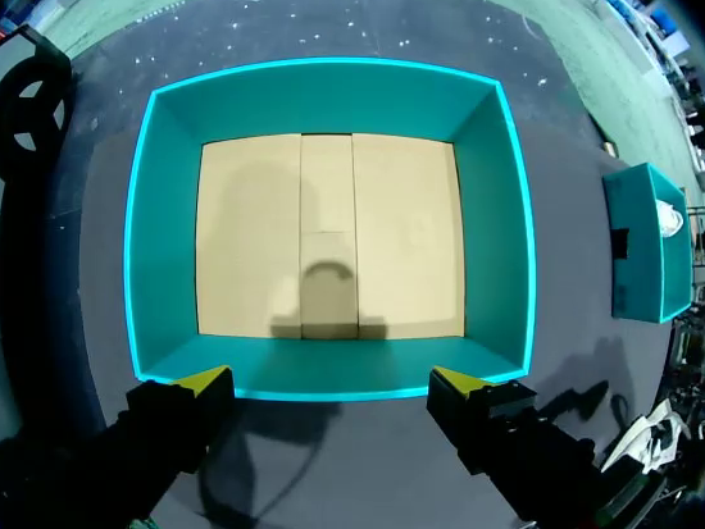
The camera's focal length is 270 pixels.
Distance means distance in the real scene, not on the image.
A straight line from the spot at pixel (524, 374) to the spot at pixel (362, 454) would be 26.0 cm long.
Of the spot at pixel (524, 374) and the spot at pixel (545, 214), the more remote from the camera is the spot at pixel (545, 214).
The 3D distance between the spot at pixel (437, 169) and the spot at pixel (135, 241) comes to 36.4 cm.
